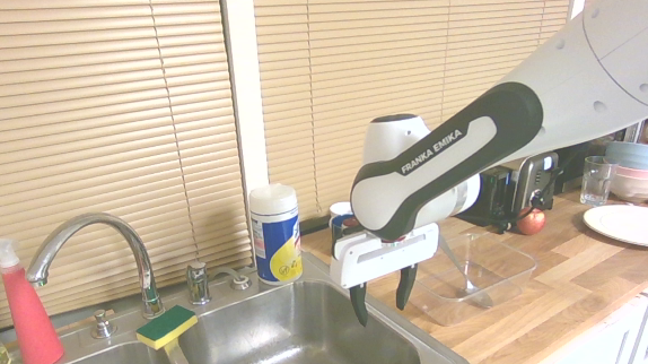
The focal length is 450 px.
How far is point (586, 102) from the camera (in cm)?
38.7
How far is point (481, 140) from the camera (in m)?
0.435
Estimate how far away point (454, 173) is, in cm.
46.3
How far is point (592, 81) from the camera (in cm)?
37.8
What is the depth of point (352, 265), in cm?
69.6
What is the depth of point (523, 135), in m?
0.411
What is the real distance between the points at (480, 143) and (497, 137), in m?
0.018
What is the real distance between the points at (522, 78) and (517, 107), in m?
0.031
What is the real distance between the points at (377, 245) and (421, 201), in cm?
21.1
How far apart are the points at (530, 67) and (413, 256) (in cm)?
39.4
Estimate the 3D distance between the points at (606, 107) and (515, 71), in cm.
8.4
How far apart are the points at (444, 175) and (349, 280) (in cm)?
28.1
